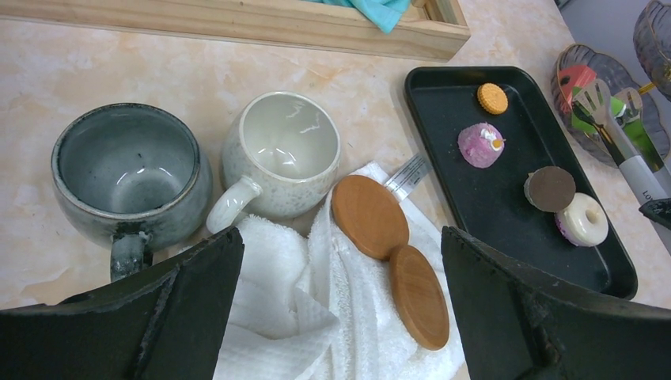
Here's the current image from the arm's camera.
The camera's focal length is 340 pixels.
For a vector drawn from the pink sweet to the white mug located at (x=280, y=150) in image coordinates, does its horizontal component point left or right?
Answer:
left
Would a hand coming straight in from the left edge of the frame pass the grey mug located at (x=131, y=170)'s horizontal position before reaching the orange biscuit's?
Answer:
yes
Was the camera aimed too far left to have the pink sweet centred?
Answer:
yes
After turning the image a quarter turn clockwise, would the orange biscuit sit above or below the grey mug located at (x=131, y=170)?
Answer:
below
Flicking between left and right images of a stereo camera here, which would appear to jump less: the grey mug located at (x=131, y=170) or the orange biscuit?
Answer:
the orange biscuit
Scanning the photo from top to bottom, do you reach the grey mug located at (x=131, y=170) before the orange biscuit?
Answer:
no
